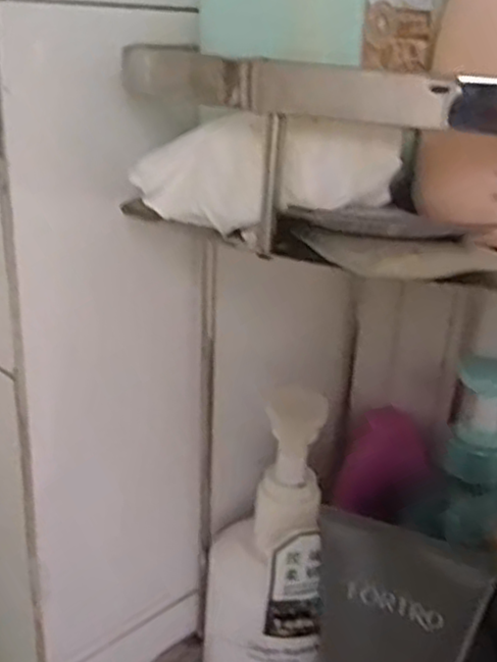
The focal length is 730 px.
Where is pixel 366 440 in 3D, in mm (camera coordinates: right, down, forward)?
(71, 65, 439)

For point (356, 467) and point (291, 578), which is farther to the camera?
point (356, 467)

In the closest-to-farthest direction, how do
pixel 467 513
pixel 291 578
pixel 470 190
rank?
1. pixel 470 190
2. pixel 291 578
3. pixel 467 513

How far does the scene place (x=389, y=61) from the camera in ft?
0.83

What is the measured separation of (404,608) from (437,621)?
0.01 m

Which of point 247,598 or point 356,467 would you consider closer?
point 247,598

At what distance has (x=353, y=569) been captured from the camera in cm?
31.7

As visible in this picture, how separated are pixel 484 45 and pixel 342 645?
24.9cm

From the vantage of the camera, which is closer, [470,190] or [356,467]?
[470,190]

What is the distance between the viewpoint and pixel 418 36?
26.2 centimetres

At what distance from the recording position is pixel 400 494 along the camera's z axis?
422 millimetres

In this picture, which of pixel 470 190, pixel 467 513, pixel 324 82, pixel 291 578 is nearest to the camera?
pixel 324 82

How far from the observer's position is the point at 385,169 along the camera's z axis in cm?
22.9

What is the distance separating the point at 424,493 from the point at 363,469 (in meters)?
0.04

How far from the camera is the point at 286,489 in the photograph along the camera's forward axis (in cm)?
34.8

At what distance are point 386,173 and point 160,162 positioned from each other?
8.3cm

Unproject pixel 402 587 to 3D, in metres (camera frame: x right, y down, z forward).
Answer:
(0.065, 0.109, 0.310)

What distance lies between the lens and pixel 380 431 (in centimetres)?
43.9

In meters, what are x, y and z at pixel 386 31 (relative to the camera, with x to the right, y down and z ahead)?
(0.046, -0.101, 0.249)

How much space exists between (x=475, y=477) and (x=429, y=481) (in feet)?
0.13

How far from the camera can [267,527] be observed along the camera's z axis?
0.35 metres

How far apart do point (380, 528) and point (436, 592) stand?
0.111 feet

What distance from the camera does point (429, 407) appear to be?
1.578 ft
